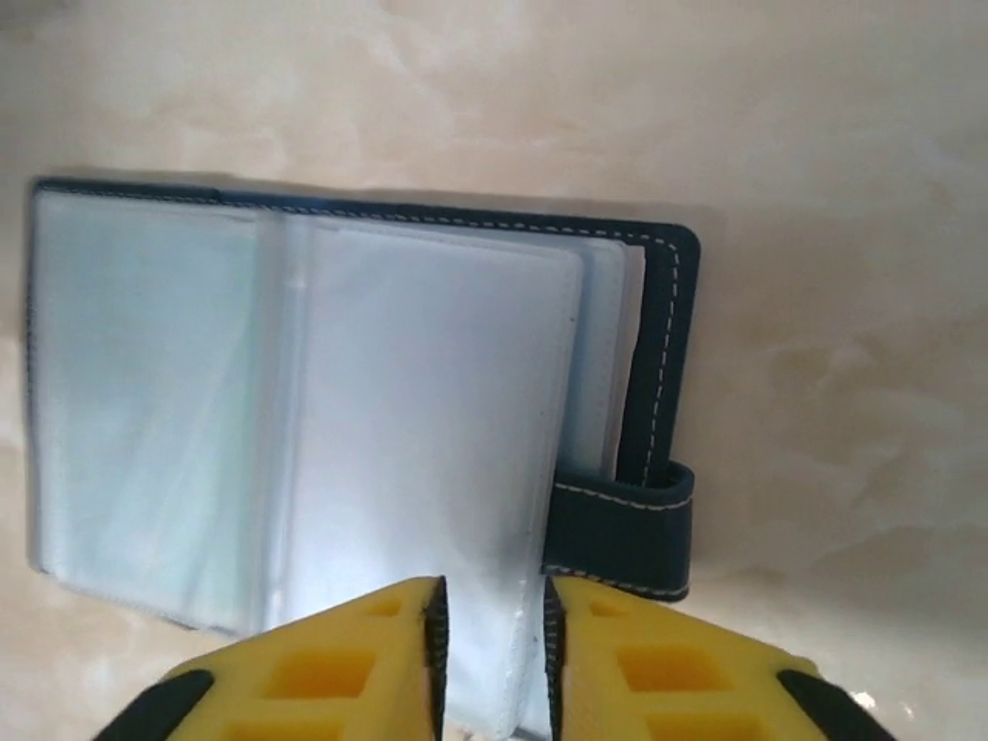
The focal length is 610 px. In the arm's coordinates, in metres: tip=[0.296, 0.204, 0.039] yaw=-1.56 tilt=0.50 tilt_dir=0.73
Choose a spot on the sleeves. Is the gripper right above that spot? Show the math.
Sleeves: pixel (419, 434)
Going straight down, the gripper lands at: (530, 565)
Error right in the picture ≈ -0.022 m
Error up in the picture ≈ 0.022 m
Picture right, in the arm's axes = (cos(yaw), sin(yaw)) = (cos(-1.56), sin(-1.56)) = (0.011, -1.000)
Picture up, in the arm's axes = (-sin(yaw), cos(yaw)) = (1.000, 0.011)
Move = error right × picture right + error up × picture up = -0.022 × (0.011, -1.000) + 0.022 × (1.000, 0.011) = (0.022, 0.022) m
New position = tip + move = (0.296, 0.204) + (0.022, 0.022) = (0.318, 0.226) m
Length of the move = √(0.022² + 0.022²) = 0.031 m
Lined up (within 0.02 m)? 0.031 ≥ 0.02, so no
